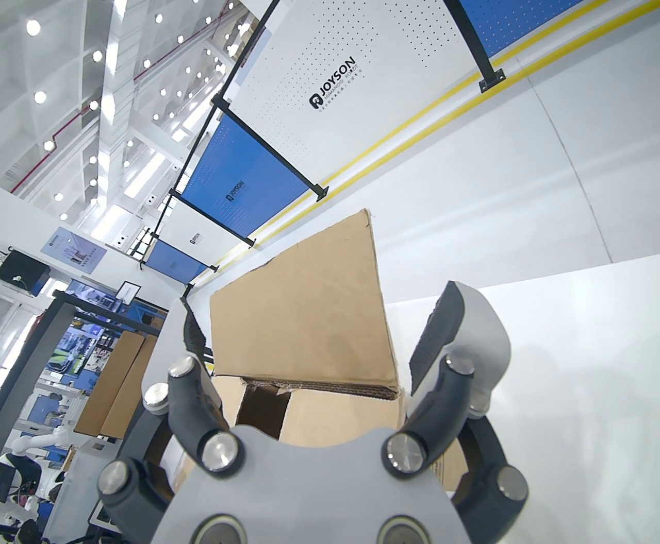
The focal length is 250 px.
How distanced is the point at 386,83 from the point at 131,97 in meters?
4.511

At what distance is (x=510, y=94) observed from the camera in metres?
1.251

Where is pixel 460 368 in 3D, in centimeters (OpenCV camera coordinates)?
(4.0, 3.1, 7.5)

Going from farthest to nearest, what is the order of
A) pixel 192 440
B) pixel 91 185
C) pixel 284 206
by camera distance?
1. pixel 91 185
2. pixel 284 206
3. pixel 192 440

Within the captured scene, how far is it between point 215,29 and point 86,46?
2226mm

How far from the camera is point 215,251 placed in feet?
9.257

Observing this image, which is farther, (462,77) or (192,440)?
(462,77)

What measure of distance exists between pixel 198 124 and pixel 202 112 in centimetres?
29.6

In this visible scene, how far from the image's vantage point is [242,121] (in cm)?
174.6

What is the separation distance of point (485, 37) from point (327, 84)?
928mm

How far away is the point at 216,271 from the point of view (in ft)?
9.856

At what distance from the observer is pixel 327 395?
0.185m

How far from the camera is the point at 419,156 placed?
1.554 m

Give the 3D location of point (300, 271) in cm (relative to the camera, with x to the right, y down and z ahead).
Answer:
(-2.4, 0.5, 21.7)

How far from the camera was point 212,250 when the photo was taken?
281.1 centimetres

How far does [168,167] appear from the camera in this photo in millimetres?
4652

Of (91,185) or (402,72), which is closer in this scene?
(402,72)

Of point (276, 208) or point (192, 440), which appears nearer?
point (192, 440)

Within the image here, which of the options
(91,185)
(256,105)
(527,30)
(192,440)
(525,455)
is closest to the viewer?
(192,440)

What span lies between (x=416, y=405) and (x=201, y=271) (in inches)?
134.16

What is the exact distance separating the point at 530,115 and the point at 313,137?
1291mm

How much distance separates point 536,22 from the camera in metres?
1.146

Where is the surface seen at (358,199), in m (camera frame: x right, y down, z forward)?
(0.216, -0.475, 1.789)
